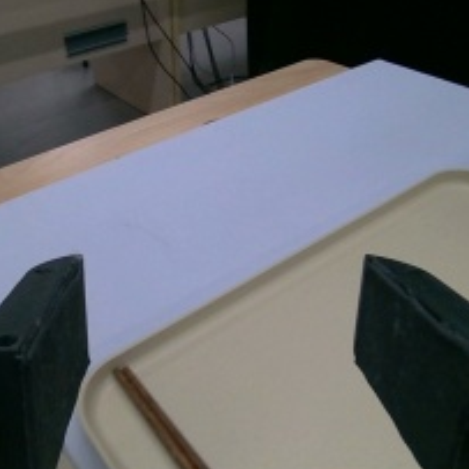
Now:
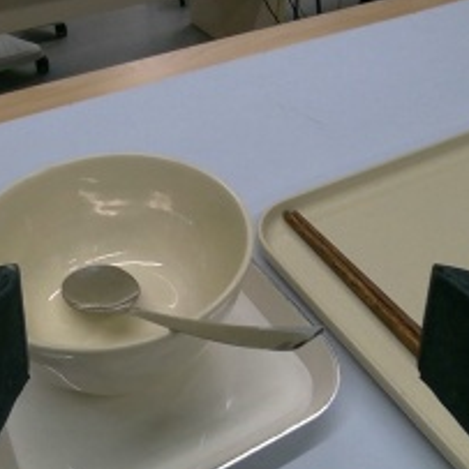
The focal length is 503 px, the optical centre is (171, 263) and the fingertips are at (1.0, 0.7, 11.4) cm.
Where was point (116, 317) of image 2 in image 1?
out of view
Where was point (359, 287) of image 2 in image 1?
[184, 465]
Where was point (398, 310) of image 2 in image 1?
out of view
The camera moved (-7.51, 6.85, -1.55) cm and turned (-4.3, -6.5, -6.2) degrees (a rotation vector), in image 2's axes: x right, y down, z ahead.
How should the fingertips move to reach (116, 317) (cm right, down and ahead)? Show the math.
Match in image 1: out of view, so can't triangulate
Depth ≈ 24.4 cm
Right of the camera = (x − centre x) × depth / focal length = (116 − 171) × 24.4 / 503 = -2.7 cm
Down from the camera = (y − centre y) × depth / focal length = (317 − 263) × 24.4 / 503 = 2.6 cm
From the fingertips = (right, down, depth) − fingertips = (-2.7, 2.6, 24.4) − (1.0, 0.7, 11.4) = (-3.7, 1.9, 13.0) cm
Would closing now pinch that exact spot? no
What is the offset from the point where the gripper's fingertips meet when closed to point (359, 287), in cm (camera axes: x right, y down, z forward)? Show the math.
Match in image 1: (184, 465)
Lens distortion: small
Without the rotation = (184, 465) rotated by (4.3, 6.5, 6.2) degrees = (221, 427)
Disparity in y = 427 − 287 = 140 px
Pixels from centre = 427 − 263 = 164 px
Depth = (focal length × move down − pixels from centre × move ahead) / disparity = (503 × 6.85 − 164 × (-1.55)) / 140 = (3445.55 − (-254.2)) / 140 = 3699.75 / 140 = 26.4 cm
Right of the camera = (x − centre x) × depth / focal length = (359 − 171) × 26.4 / 503 = 9.9 cm
Down from the camera = (y − centre y) × depth / focal length = (287 − 263) × 26.4 / 503 = 1.3 cm
From the fingertips = (right, down, depth) − fingertips = (9.9, 1.3, 26.4) − (1.0, 0.7, 11.4) = (8.9, 0.6, 15.0) cm
Would closing now pinch that exact spot? no
